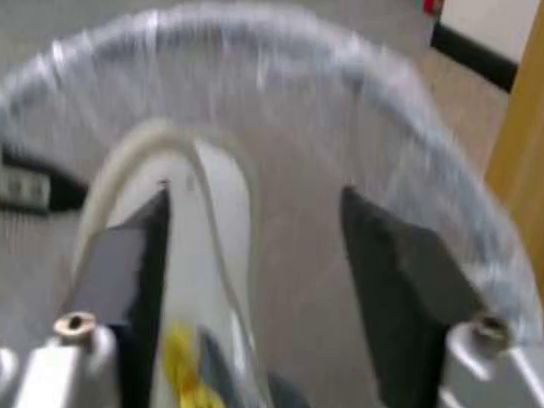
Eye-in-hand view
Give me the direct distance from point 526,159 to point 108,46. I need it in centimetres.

About 35.9 centimetres.

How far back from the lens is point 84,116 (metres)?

About 0.191 metres.

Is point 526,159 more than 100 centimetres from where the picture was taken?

No.

